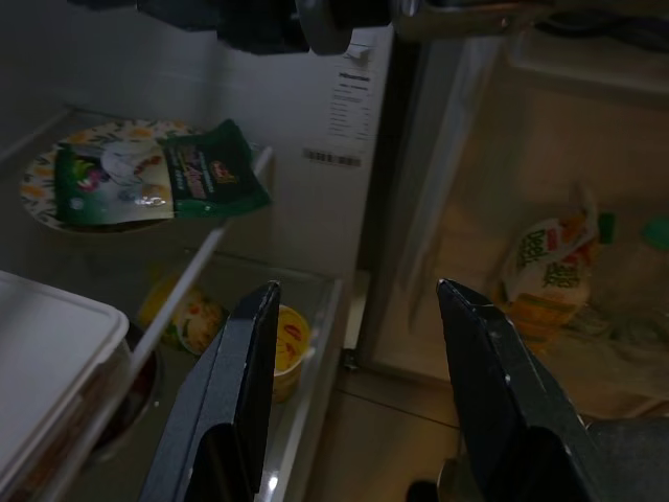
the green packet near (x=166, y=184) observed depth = 37.0 cm
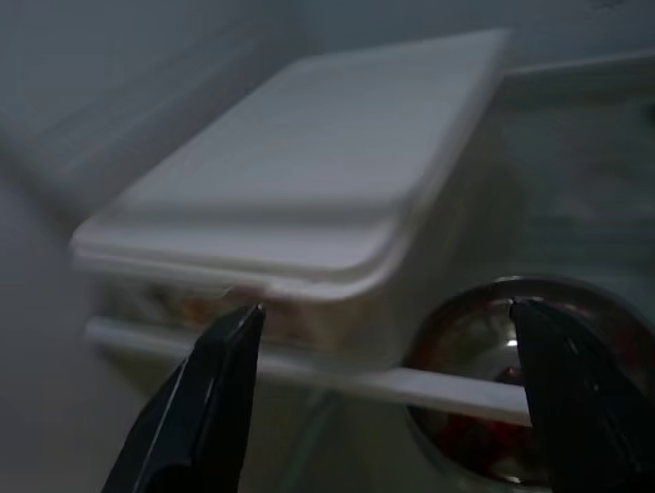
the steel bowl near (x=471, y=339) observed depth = 40.1 cm
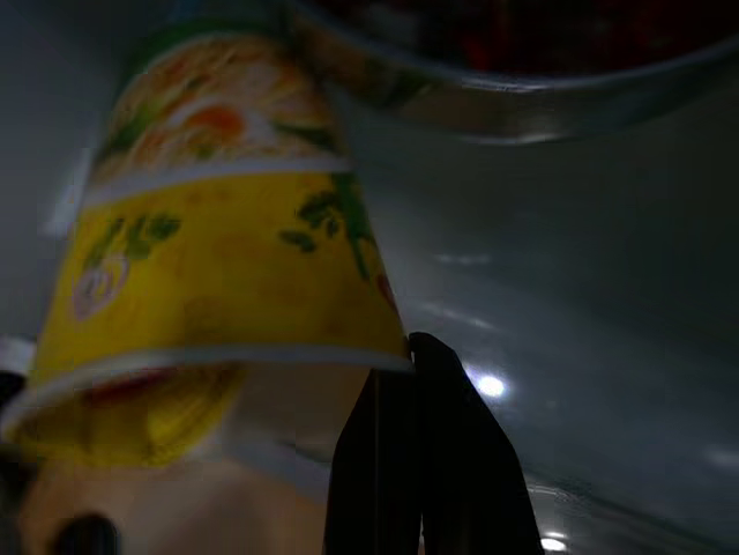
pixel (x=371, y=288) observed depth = 8.5 cm
